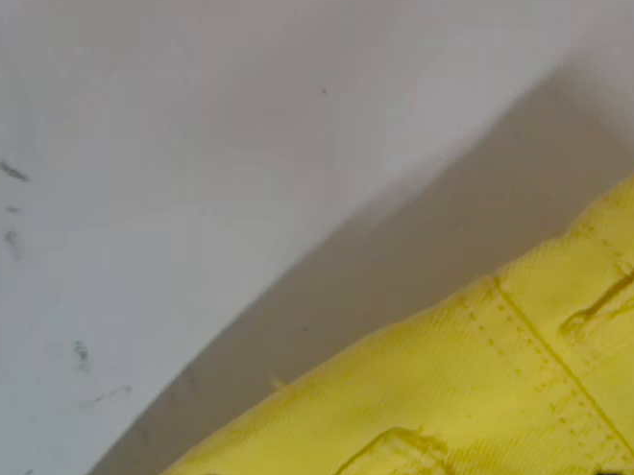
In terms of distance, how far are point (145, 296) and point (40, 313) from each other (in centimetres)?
3.7

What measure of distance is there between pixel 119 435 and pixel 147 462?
0.041 ft

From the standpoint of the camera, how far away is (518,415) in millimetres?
175

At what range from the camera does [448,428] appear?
0.178 meters

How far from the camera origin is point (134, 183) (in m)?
0.234

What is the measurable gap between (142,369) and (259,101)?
0.092 m

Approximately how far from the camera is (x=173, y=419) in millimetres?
226

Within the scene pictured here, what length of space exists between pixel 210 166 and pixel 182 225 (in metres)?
0.021

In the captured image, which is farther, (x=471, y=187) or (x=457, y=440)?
(x=471, y=187)

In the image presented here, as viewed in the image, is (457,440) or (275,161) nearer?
(457,440)

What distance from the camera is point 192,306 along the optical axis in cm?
22.7

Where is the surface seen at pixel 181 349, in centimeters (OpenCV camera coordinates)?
(-4.2, 3.3, 22.7)

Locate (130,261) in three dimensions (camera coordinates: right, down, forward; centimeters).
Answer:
(-6.1, 0.6, 23.3)

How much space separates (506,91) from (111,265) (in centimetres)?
14.4

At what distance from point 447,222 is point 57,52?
0.153 metres

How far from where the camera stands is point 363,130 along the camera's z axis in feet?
0.707

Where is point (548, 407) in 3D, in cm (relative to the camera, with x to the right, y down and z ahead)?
(6.2, 4.1, 17.2)

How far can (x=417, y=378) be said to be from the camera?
174mm

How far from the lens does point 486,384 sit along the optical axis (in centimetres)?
17.0

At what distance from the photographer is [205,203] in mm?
227
